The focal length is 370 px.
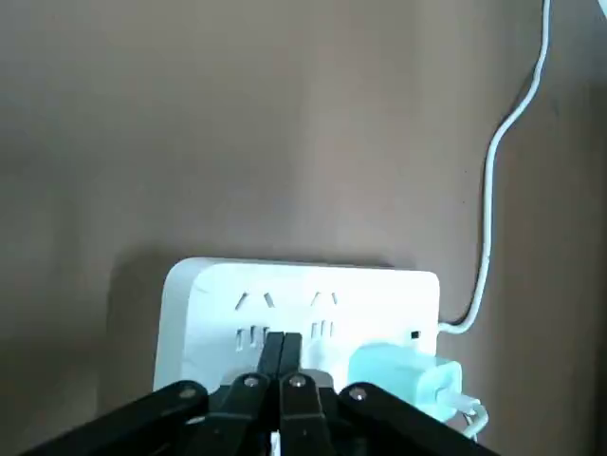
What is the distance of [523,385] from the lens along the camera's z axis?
0.450m

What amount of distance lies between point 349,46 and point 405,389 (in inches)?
8.00

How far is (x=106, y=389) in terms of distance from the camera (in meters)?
0.142

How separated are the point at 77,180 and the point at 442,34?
0.309 m

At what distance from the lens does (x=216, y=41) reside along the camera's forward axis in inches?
6.79

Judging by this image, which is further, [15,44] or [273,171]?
[273,171]

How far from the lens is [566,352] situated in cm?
57.9

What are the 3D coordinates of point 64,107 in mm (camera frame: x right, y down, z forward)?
(-88, -46, 133)

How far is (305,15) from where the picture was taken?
0.688ft

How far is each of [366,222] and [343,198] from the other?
0.027 meters

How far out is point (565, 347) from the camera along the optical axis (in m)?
0.574

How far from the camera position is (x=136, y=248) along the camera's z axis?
0.149 meters

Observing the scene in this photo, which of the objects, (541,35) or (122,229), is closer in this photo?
(122,229)

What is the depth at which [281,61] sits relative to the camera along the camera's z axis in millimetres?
198

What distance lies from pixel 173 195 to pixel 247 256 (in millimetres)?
47

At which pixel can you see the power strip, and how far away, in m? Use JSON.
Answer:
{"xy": [219, 308], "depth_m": 0.144}

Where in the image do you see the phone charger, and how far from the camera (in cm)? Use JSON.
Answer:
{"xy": [395, 375], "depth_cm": 17.6}

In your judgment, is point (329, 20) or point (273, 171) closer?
point (273, 171)

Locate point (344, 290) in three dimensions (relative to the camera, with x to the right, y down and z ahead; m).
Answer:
(0.020, 0.029, 0.189)
